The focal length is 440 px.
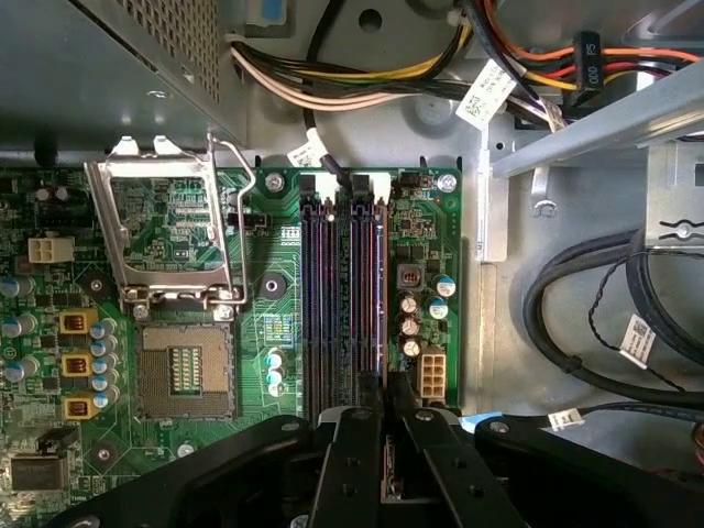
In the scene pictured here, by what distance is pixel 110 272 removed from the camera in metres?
0.182

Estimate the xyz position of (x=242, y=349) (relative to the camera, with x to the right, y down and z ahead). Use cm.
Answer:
(-4.7, 3.4, 18.6)

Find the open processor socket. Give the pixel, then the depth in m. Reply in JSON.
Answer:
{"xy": [180, 380], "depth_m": 0.186}

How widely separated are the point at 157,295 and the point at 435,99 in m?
0.144

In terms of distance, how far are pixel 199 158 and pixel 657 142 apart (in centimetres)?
15.2

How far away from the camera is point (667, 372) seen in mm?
198

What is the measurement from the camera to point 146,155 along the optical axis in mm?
153

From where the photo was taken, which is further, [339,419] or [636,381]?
[636,381]

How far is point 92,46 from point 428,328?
5.70 inches

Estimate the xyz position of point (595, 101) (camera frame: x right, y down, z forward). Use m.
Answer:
(0.095, -0.066, 0.168)

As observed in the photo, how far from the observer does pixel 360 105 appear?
7.19 inches

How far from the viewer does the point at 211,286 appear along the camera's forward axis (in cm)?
17.8

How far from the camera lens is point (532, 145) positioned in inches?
5.67

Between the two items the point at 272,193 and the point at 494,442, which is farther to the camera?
the point at 272,193

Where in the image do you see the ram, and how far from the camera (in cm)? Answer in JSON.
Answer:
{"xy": [383, 296], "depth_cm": 17.4}

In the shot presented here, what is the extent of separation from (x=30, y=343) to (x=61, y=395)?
26mm

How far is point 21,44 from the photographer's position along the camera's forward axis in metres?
0.083

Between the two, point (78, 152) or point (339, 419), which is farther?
point (78, 152)

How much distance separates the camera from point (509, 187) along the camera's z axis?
19.5 cm
